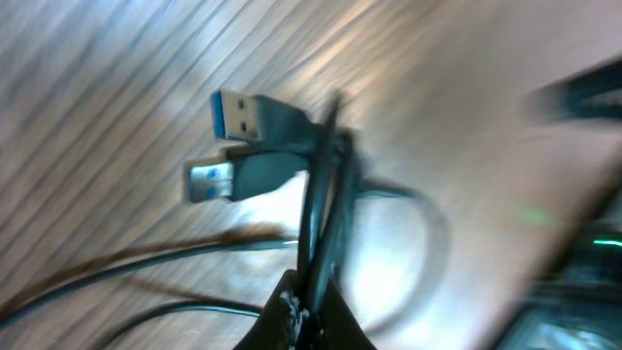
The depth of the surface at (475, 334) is 0.343m.
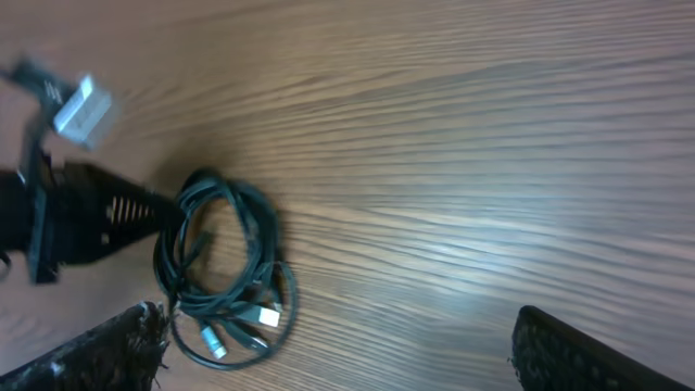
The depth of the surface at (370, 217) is 0.276m.
